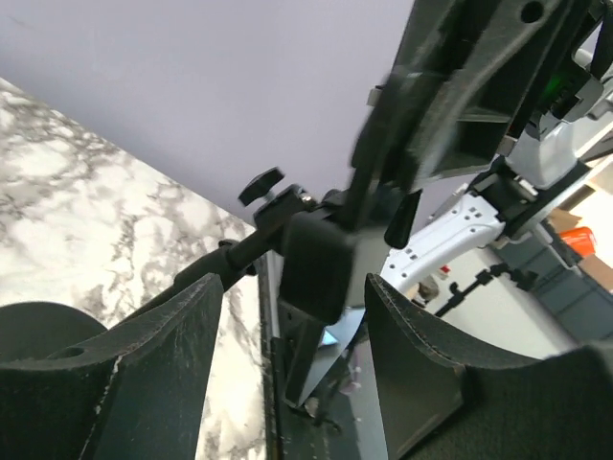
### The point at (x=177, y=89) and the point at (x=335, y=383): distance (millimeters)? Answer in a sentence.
The point at (x=177, y=89) and the point at (x=335, y=383) sit about 512 millimetres from each other.

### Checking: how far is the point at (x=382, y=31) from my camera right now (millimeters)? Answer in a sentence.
The estimated depth of the point at (x=382, y=31) from the camera is 590 millimetres.

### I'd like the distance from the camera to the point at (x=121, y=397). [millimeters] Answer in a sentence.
The picture puts the point at (x=121, y=397) at a depth of 69 millimetres.

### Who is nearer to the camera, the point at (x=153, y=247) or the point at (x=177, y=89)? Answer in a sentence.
Weighing the point at (x=153, y=247) against the point at (x=177, y=89) for camera distance, the nearer is the point at (x=153, y=247).

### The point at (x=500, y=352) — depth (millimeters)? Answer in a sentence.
From the viewpoint of this photo, the point at (x=500, y=352) is 74 millimetres away.

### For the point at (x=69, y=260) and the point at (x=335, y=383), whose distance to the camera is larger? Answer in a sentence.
In terms of distance to the camera, between the point at (x=69, y=260) and the point at (x=335, y=383) the larger belongs to the point at (x=335, y=383).

